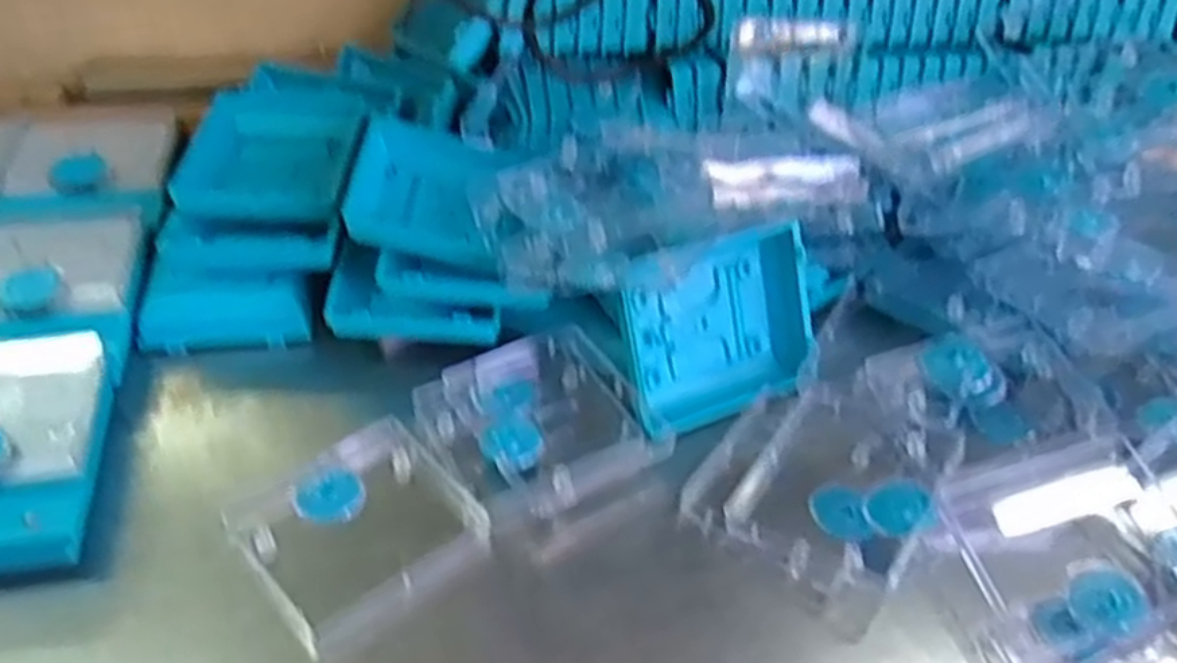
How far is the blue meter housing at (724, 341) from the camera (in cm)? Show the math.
Endpoints: (628, 356), (809, 305)
True size ≈ 10.5 cm
Size in the image = √((809 − 628)² + (356 − 305)²) = 188 px
Focal length ≈ 980 px
Distance = focal length × true size ÷ size in the image = 980 × 10.5 ÷ 188 = 54.7 cm
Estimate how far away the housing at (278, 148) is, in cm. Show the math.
Endpoints: (183, 157), (354, 155)
True size ≈ 10.8 cm
Size in the image = √((354 − 183)² + (157 − 155)²) = 171 px
Distance = focal length × true size ÷ size in the image = 980 × 10.8 ÷ 171 = 61.9 cm
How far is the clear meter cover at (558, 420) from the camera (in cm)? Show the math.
Endpoints: (447, 468), (622, 379)
True size ≈ 10.4 cm
Size in the image = √((622 − 447)² + (468 − 379)²) = 196 px
Distance = focal length × true size ÷ size in the image = 980 × 10.4 ÷ 196 = 52.0 cm
